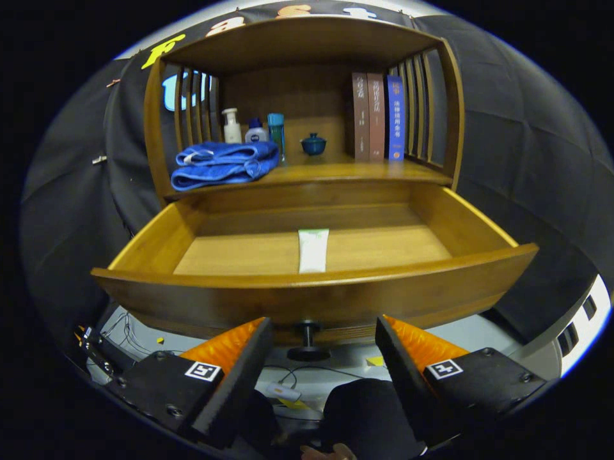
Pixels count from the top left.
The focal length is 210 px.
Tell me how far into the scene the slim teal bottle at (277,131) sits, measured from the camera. 46.0 centimetres
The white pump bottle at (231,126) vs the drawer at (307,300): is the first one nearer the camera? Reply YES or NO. NO
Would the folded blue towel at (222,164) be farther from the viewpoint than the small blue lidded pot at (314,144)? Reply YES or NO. NO
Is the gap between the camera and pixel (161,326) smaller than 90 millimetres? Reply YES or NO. NO
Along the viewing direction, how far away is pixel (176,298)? 14.4 centimetres
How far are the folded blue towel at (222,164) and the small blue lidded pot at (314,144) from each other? 26.2 centimetres
